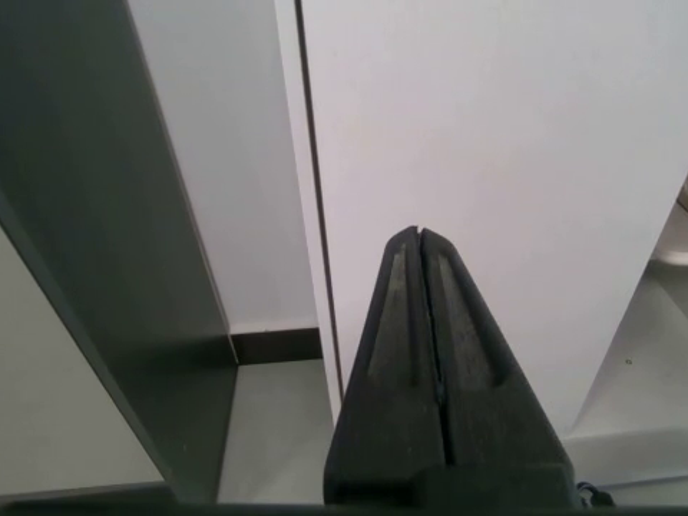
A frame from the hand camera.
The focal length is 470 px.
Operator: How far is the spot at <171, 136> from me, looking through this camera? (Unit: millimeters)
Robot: 508 mm
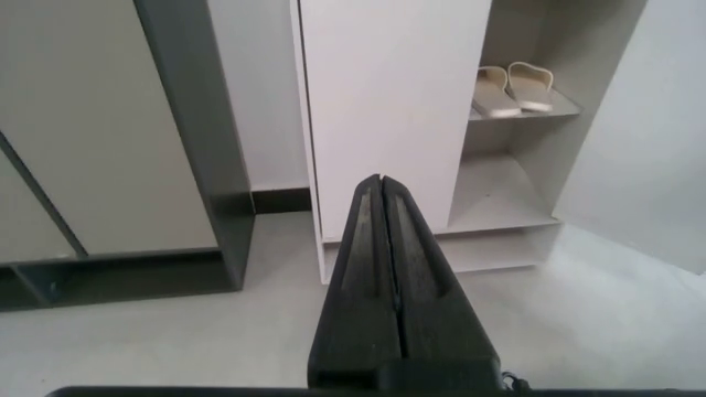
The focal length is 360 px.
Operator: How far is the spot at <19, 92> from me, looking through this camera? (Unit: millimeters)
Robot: 421 mm
